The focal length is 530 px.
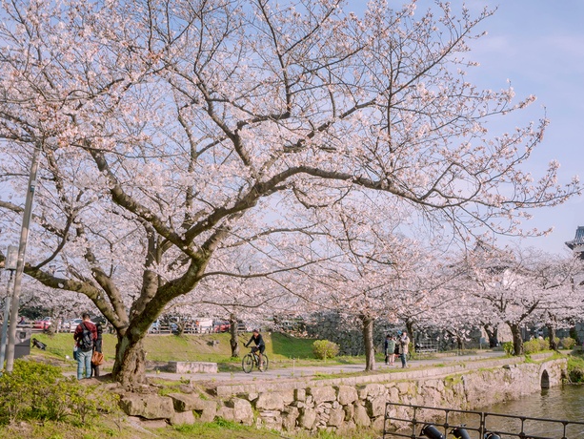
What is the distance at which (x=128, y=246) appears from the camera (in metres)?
14.5

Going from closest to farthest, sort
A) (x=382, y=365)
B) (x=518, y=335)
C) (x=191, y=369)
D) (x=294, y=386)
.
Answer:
(x=294, y=386), (x=191, y=369), (x=382, y=365), (x=518, y=335)

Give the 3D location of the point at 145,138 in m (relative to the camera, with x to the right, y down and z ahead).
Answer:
(-2.17, -1.19, 7.88)

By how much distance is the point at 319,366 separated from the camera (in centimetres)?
2006

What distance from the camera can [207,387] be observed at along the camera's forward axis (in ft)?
37.3

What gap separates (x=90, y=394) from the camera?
27.7 feet

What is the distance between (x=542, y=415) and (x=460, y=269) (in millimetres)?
11469

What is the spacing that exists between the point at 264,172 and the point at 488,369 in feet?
57.9

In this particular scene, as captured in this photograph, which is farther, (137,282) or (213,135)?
(137,282)

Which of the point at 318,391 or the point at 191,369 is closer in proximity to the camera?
the point at 318,391

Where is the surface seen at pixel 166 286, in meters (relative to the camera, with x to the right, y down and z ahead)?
(-2.20, 1.18, 9.32)

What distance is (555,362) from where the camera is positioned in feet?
96.2

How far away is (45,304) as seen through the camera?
30.9 metres

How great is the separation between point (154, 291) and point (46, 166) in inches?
132

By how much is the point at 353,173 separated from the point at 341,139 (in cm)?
60

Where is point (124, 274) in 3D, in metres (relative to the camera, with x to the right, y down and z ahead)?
(-6.16, 2.01, 19.60)

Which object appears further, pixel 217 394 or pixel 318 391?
pixel 318 391

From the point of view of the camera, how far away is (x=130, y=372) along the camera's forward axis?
10177 mm

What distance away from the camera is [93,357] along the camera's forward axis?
11.7 m

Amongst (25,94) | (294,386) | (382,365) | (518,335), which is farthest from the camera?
(518,335)

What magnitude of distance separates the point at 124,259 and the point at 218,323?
1133 inches

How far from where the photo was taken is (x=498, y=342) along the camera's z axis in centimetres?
4056

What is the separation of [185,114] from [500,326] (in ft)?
123
